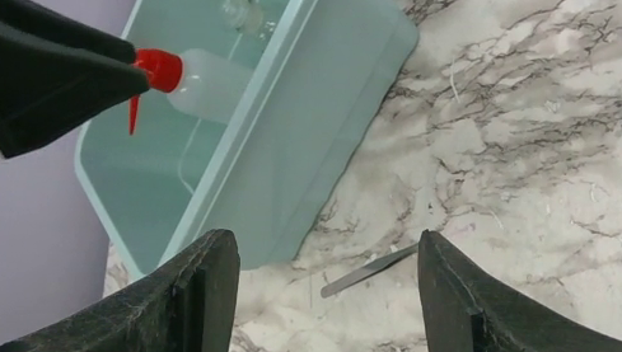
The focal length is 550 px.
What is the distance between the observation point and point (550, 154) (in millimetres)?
357

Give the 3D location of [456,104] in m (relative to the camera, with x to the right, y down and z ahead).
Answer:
(0.111, -0.054, 0.415)

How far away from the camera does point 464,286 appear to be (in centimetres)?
9.9

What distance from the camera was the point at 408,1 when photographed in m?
0.46

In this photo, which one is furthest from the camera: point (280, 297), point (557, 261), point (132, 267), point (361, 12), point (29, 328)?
point (29, 328)

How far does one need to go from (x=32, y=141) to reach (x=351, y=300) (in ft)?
0.88

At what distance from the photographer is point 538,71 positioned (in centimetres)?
37.2

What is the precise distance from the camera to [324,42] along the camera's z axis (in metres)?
0.37

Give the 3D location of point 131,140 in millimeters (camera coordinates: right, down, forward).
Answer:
(-174, -35, 551)

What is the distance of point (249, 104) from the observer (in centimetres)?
35.5

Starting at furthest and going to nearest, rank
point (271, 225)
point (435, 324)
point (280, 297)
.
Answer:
point (280, 297)
point (271, 225)
point (435, 324)

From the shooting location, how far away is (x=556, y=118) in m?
0.36

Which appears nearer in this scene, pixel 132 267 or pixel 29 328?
pixel 132 267

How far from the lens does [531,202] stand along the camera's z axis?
362 millimetres

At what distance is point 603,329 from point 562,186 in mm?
91

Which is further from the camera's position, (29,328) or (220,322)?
(29,328)

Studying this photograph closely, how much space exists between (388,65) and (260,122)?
4.99 inches

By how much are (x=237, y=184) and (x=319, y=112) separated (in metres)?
0.08

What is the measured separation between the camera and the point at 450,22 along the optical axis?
0.43 meters

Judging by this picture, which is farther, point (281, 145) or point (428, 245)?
point (281, 145)

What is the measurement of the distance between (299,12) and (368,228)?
0.20 metres

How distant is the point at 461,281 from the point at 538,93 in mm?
308

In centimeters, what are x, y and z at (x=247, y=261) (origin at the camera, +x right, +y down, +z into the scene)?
(-5.1, 7.0, 45.7)
